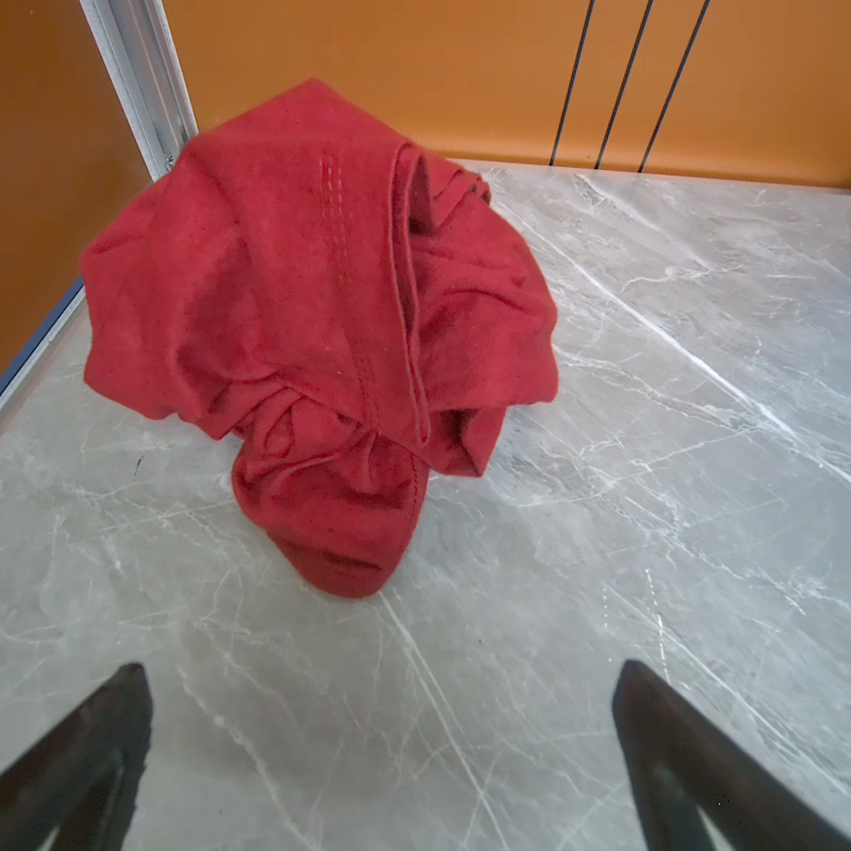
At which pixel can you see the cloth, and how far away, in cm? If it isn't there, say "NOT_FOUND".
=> 309,332, 15.1 cm
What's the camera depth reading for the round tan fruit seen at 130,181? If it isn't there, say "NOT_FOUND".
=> NOT_FOUND
